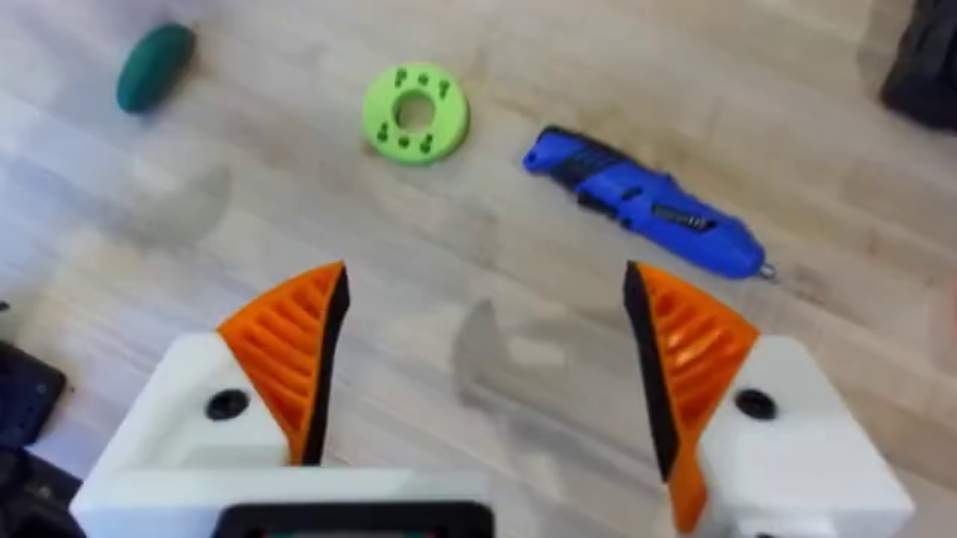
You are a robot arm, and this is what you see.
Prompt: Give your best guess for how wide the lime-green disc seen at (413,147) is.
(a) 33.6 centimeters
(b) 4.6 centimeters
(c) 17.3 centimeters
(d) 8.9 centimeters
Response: d

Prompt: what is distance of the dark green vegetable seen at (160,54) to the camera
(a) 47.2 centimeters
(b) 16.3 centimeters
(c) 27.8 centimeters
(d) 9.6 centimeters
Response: a

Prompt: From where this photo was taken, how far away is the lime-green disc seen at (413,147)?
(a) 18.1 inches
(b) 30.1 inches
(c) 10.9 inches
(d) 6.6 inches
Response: a

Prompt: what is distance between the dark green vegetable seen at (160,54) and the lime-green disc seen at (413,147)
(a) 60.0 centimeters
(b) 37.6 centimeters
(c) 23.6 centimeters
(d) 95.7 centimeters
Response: c

